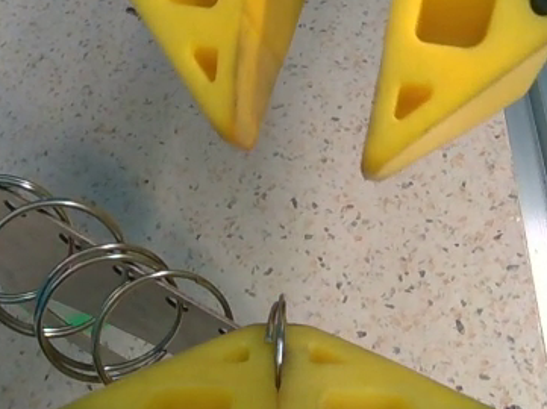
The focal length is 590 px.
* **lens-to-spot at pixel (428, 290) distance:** 0.241 m
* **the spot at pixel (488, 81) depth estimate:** 0.084 m
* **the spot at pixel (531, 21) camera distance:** 0.081 m
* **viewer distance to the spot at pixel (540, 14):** 0.080 m
